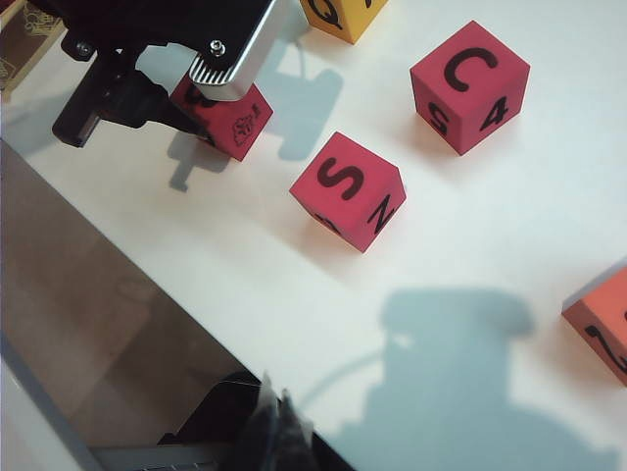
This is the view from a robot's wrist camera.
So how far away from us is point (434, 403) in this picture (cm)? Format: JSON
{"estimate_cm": 27.2}
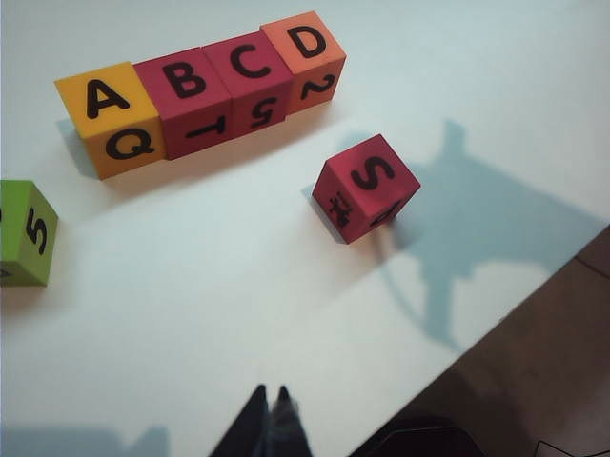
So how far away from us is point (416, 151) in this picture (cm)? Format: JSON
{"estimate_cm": 38.2}
